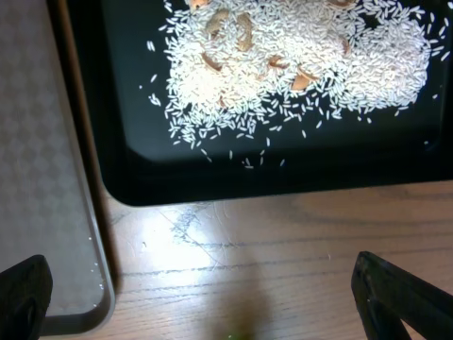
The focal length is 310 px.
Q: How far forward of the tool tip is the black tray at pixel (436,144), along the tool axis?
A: 15 centimetres
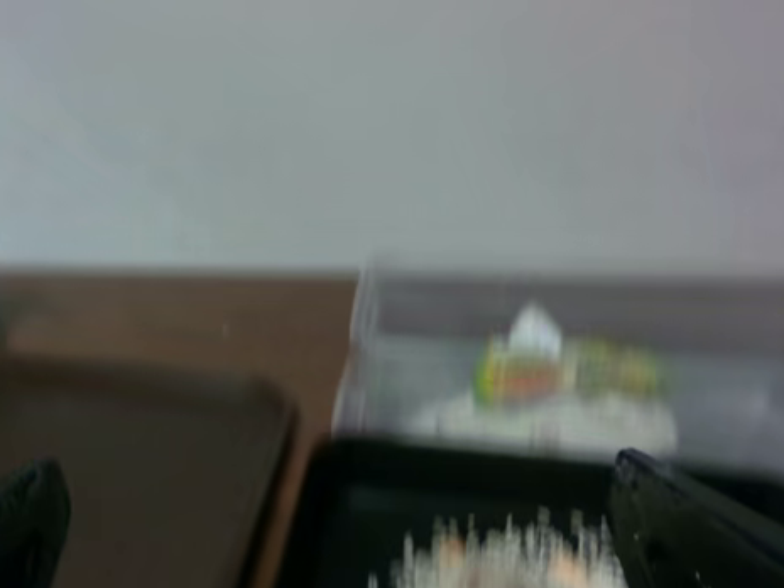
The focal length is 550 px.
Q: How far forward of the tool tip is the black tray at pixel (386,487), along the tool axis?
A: 18 centimetres
